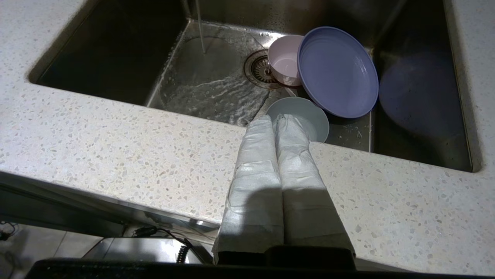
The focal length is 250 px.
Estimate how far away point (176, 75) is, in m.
0.58
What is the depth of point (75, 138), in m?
0.26
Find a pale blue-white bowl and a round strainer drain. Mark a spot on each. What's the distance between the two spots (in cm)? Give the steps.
Pale blue-white bowl: at (309, 116), depth ≈ 49.5 cm
Round strainer drain: at (258, 70), depth ≈ 58.5 cm
Difference in the image plane ≈ 15.2 cm
Depth difference = 58.5 − 49.5 = 9.0 cm
Total distance = √(difference in the image plane² + depth difference²) = √(15.2² + 9.0²) = 17.7 cm
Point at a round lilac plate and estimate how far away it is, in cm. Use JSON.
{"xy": [336, 71], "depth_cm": 51.4}
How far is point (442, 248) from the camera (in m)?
0.20
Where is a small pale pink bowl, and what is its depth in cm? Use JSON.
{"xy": [284, 58], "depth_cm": 59.0}
